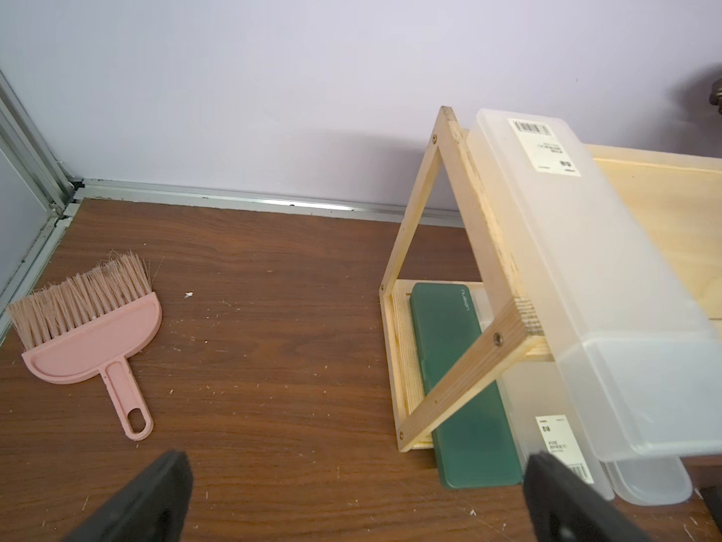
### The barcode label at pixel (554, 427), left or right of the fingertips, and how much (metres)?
0.188 m to the right

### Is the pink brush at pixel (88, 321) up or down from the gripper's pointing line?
Down

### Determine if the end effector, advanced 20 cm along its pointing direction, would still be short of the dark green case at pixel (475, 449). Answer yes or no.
No

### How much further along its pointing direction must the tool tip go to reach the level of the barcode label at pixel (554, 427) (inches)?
6.2 in

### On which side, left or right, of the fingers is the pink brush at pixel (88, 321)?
Left

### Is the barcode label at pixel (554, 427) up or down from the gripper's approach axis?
Down

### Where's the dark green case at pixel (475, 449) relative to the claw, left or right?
Right

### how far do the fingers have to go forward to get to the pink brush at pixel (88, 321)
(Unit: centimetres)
22.2 cm

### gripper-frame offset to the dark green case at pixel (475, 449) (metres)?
0.104 m to the right, 0.186 m down and 0.133 m forward

